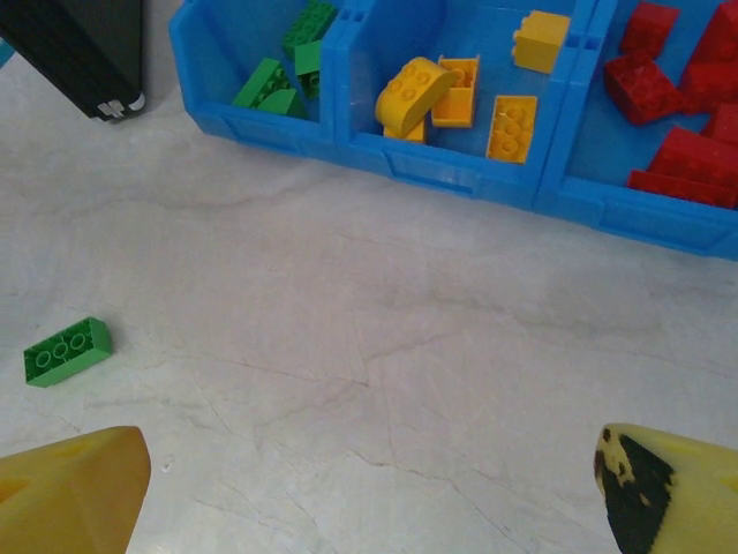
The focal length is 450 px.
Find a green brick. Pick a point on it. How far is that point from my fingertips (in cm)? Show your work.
Where the fingertips would meet: pixel (370, 449), depth ≈ 9.3 cm
Green brick: pixel (67, 351), depth ≈ 36.5 cm
Ahead = object depth - fingertip depth = 36.5 - 9.3 = 27.2 cm
Right of the fingertips ≈ -24.2 cm
Down from the fingertips ≈ 2.4 cm
Distance = sqrt(ahead^2 + right^2 + down^2) = sqrt(27.2^2 + (-24.2)^2 + 2.4^2) = 36.5 cm
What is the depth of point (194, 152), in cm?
45.1
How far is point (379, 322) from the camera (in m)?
0.339
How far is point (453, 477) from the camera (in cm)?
28.8
